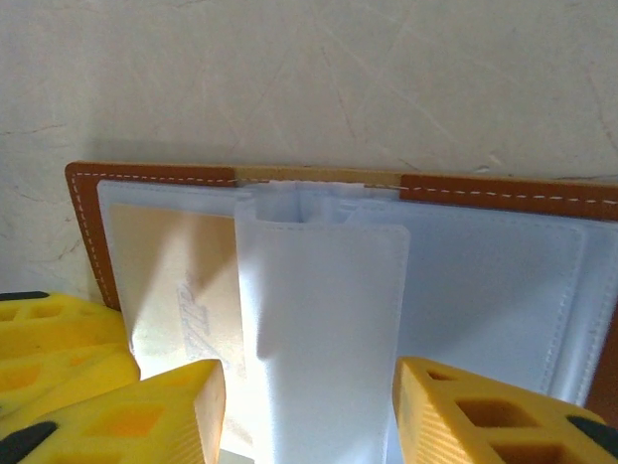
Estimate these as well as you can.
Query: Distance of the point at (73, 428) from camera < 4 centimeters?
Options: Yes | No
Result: No
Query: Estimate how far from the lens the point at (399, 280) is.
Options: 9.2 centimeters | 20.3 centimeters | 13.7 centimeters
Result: 9.2 centimeters
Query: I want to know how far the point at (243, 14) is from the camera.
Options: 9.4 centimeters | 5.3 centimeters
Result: 9.4 centimeters
